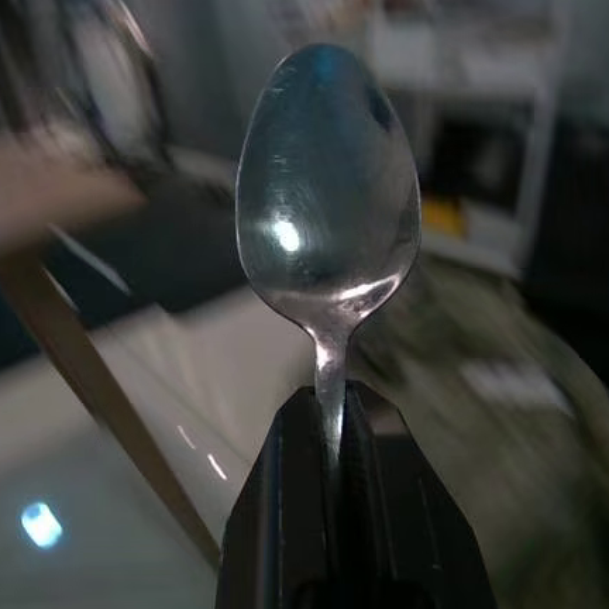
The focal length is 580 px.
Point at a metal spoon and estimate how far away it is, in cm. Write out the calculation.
Pixel: (329, 181)
Endpoints: (240, 257), (415, 257)
Span in pixels = 415 − 240 = 175 px
True span ≈ 3.8 cm
Distance = focal length × true span ÷ span in pixels = 580 × 3.8 ÷ 175 = 12.6 cm
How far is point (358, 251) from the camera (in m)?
0.120
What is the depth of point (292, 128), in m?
0.131
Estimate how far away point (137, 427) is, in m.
0.879
